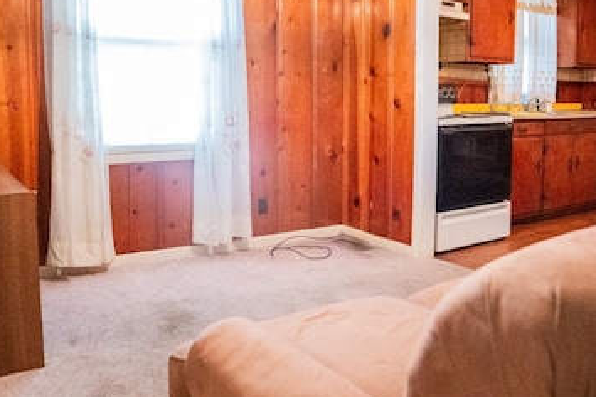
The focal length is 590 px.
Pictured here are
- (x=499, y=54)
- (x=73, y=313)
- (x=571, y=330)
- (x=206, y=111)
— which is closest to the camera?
(x=571, y=330)

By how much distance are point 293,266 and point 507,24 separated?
9.30 feet

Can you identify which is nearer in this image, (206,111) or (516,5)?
(206,111)

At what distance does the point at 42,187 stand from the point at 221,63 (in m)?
1.27

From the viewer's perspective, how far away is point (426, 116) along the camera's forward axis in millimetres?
3775

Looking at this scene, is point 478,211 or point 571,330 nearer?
point 571,330

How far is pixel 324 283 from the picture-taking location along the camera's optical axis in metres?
3.38

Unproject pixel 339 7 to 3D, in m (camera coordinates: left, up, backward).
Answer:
(-0.31, 1.42, -4.29)

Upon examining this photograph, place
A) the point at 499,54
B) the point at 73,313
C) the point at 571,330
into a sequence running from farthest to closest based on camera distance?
the point at 499,54 → the point at 73,313 → the point at 571,330

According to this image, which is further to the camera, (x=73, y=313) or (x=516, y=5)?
(x=516, y=5)

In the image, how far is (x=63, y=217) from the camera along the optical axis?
3.37m

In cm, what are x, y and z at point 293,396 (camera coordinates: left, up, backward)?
(1, -31, -95)

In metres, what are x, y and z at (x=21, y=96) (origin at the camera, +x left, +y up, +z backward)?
(1.53, 0.57, -3.32)

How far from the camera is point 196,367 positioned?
116cm

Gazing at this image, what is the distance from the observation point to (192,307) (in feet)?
9.87

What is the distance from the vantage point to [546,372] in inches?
23.2

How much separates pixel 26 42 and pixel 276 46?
1565mm

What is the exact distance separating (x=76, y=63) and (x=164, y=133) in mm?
702

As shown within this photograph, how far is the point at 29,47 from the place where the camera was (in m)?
3.32

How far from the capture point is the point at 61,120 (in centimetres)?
329

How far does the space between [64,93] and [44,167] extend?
45cm

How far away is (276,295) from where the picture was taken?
3.16 metres

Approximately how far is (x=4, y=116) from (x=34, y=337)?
1.50m
